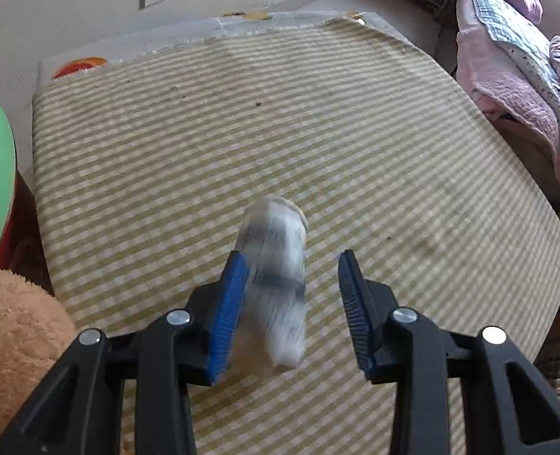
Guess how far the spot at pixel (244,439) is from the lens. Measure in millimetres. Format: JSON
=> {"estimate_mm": 153}
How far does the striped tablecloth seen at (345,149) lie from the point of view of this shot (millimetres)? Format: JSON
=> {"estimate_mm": 262}
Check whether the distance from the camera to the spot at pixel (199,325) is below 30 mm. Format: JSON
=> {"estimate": false}
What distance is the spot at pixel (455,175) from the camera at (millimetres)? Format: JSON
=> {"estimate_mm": 284}
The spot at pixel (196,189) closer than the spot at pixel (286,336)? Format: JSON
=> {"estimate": false}
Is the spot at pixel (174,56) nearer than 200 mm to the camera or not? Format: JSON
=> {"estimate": false}
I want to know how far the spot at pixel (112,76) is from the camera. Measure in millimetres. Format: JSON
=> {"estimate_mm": 240}
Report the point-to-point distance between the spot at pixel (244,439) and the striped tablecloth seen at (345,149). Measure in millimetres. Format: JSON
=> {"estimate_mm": 242}
